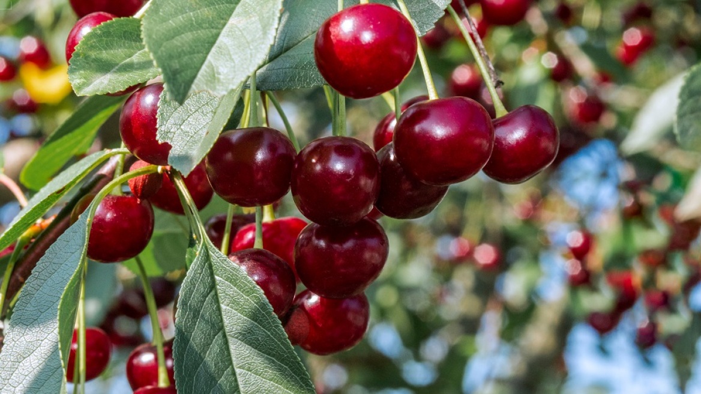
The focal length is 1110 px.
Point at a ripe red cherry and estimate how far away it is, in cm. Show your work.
Pixel: (443, 140)
Opposite edges: (395, 150), (493, 130)
Size in pixels = √((493 - 395)² + (150 - 130)²) = 100 px
Physical size ≈ 2.1 cm
Distance = focal length · physical size / size in pixels = 1110 · 2.1 / 100 = 23.3 cm
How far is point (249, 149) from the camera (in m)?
0.23
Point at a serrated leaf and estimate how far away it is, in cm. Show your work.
Pixel: (69, 139)
Opposite edges: (24, 184), (112, 97)
Size in pixels = √((112 - 24)² + (184 - 97)²) = 124 px
Physical size ≈ 3.5 cm
Distance = focal length · physical size / size in pixels = 1110 · 3.5 / 124 = 31.3 cm
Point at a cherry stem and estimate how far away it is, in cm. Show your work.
Pixel: (153, 325)
Opposite edges: (138, 256), (166, 386)
Size in pixels = √((166 - 138)² + (386 - 256)²) = 133 px
Physical size ≈ 3.3 cm
Distance = focal length · physical size / size in pixels = 1110 · 3.3 / 133 = 27.5 cm
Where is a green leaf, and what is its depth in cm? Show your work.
Pixel: (230, 334)
Opposite edges: (190, 267), (267, 392)
Size in pixels = √((267 - 190)² + (392 - 267)²) = 147 px
Physical size ≈ 3.0 cm
Distance = focal length · physical size / size in pixels = 1110 · 3.0 / 147 = 22.7 cm
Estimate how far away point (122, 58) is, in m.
0.23
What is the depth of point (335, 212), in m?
0.23
